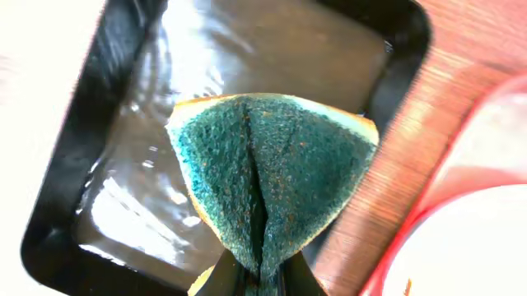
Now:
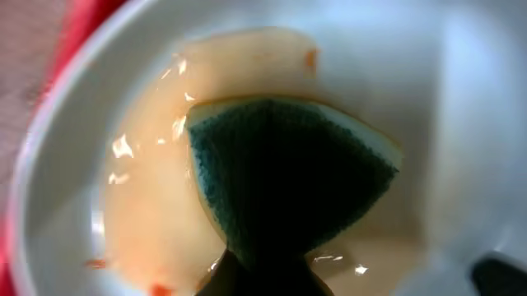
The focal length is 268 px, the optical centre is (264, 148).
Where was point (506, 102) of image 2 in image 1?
out of view
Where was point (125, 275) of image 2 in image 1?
out of view
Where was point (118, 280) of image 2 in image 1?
out of view
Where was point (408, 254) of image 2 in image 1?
out of view
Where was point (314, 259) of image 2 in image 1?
out of view
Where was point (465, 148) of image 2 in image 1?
out of view
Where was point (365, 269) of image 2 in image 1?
out of view
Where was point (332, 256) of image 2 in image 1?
out of view
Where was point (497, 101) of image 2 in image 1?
out of view
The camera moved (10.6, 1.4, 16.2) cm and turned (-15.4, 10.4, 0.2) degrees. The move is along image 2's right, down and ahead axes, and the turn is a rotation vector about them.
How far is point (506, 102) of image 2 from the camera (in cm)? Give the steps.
Same point in image 1: out of view, so can't triangulate
Depth by eye: about 9.1 cm
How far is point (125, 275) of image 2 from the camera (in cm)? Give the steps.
Same point in image 1: out of view, so can't triangulate
Depth by eye: about 9.5 cm
